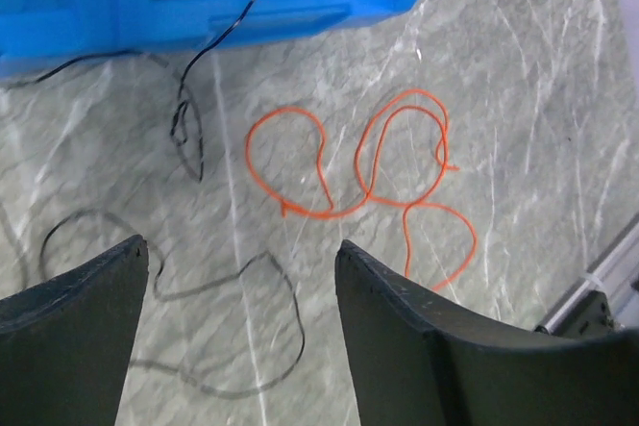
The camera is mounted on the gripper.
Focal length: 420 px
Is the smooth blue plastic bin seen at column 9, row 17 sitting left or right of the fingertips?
Left
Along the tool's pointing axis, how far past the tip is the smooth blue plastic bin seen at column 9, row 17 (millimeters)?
57 mm
